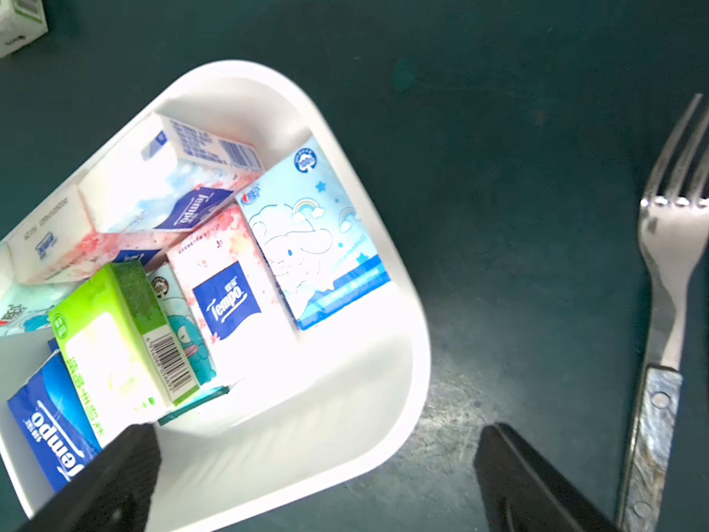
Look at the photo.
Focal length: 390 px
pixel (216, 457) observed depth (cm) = 23.9
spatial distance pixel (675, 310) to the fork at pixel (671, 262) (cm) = 1.9
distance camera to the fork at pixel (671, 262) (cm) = 18.9
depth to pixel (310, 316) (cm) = 19.5
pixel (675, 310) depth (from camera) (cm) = 19.0
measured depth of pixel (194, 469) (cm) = 23.9
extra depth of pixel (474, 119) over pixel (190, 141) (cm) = 3.8
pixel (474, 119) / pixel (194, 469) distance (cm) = 24.4
